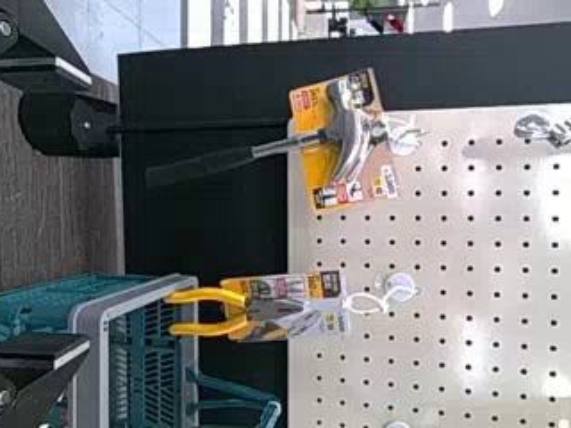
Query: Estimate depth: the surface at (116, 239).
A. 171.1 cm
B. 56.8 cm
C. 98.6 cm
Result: B
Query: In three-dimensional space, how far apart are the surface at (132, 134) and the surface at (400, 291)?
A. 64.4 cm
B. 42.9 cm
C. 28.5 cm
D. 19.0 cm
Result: B
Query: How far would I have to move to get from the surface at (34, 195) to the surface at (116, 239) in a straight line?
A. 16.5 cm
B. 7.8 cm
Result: A
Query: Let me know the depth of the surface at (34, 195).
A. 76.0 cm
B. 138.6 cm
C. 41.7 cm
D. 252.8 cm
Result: C
